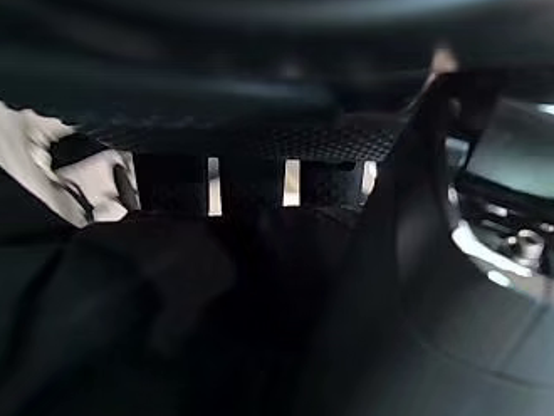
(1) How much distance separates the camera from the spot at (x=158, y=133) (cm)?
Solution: 9.2 cm
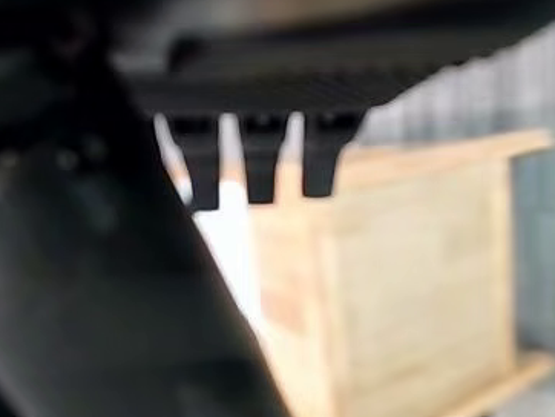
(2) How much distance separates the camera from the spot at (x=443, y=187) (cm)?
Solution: 58.5 cm
